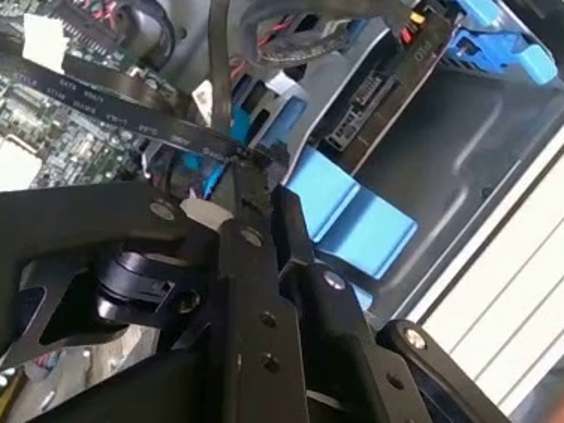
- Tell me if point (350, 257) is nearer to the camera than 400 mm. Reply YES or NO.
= YES.
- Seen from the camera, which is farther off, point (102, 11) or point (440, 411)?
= point (102, 11)
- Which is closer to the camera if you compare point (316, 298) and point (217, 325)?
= point (217, 325)
